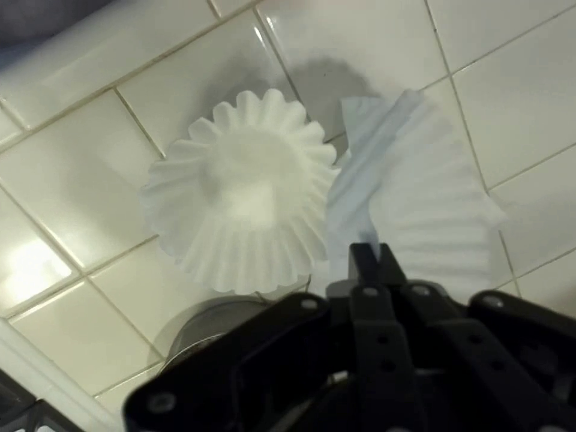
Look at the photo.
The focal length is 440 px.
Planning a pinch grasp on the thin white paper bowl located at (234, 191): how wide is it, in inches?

I'd estimate 5.6 in.

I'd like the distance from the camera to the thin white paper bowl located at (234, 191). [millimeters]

It's 359 mm away.

